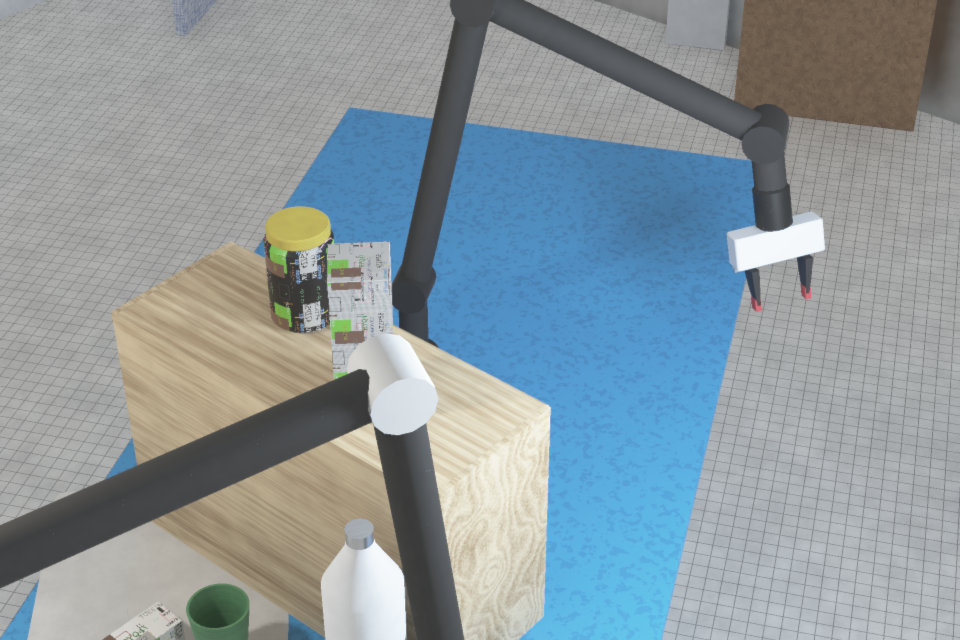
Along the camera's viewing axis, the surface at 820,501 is 328cm out.
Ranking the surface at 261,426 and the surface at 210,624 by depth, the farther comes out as the surface at 210,624.
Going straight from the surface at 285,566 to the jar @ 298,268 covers 37cm.
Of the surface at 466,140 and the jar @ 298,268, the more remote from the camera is the surface at 466,140.
